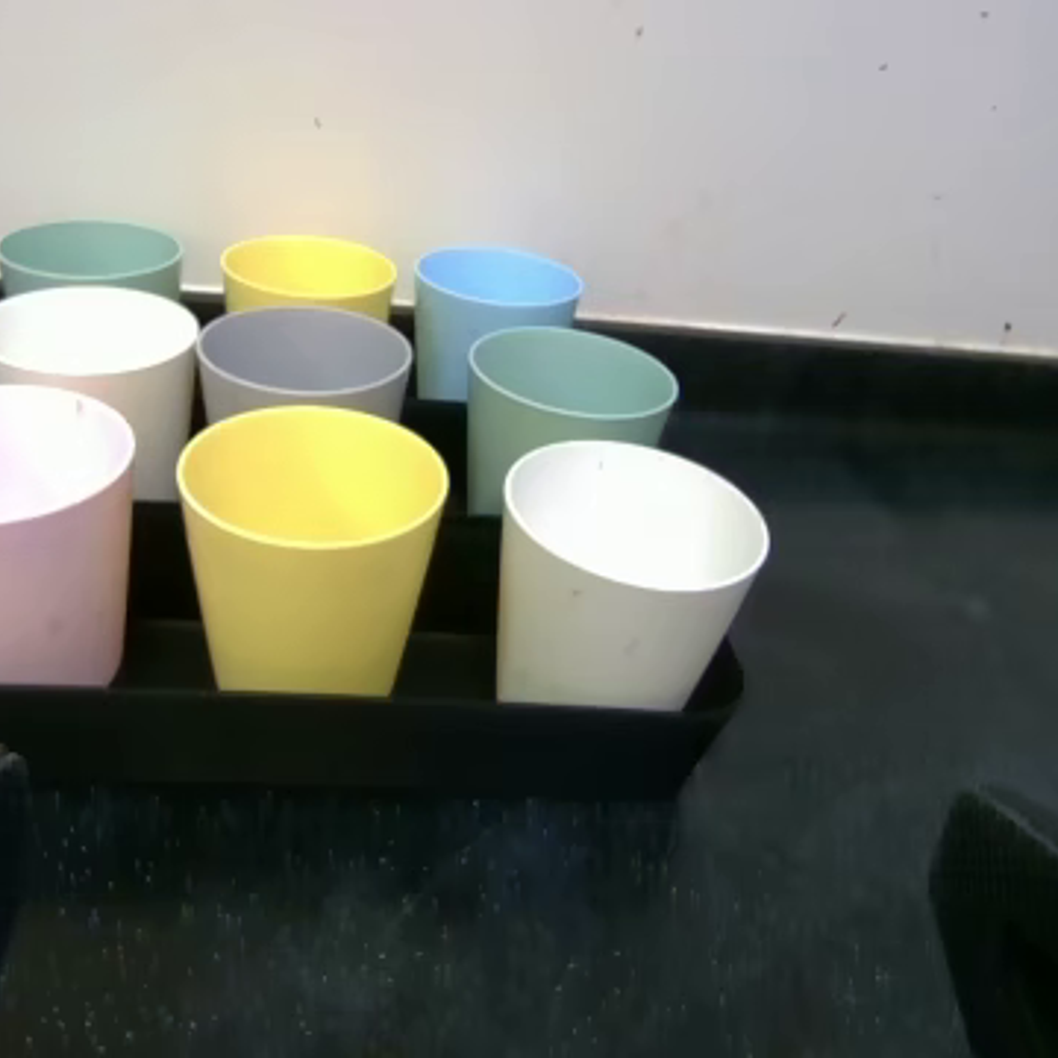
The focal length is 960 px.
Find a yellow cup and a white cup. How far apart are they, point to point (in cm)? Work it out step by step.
Yellow cup: at (315, 483), depth ≈ 31.0 cm
White cup: at (636, 533), depth ≈ 31.5 cm
Offset across the image ≈ 10.6 cm
Depth offset = 31.5 - 31.0 = 0.5 cm
Total distance = √(offset across the image² + depth offset²) = √(10.6² + 0.5²) = 10.6 cm
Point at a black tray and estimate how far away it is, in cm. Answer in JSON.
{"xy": [433, 739], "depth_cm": 27.6}
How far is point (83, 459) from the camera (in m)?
0.300
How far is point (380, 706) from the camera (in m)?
0.266
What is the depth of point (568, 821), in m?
0.289
